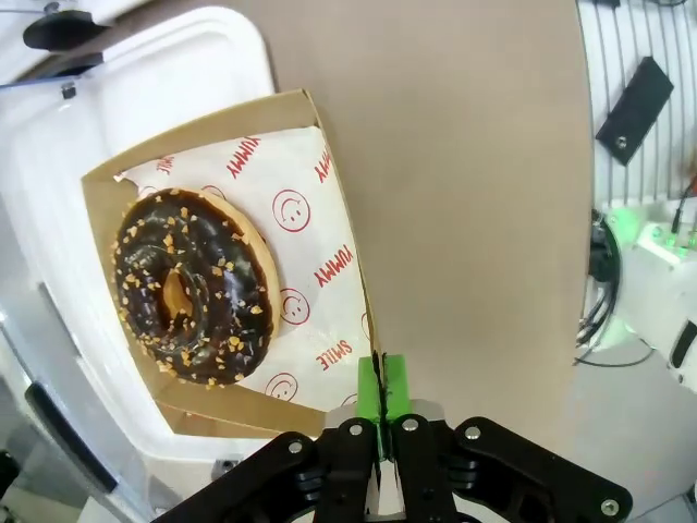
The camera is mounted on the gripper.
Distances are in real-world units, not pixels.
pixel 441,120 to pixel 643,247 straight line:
37.2 centimeters.
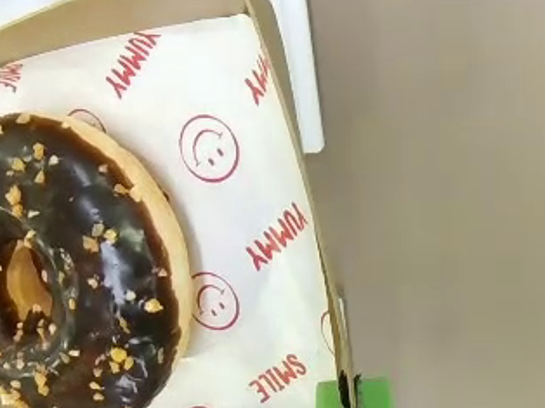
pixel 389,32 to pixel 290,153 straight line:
24.6 centimeters.
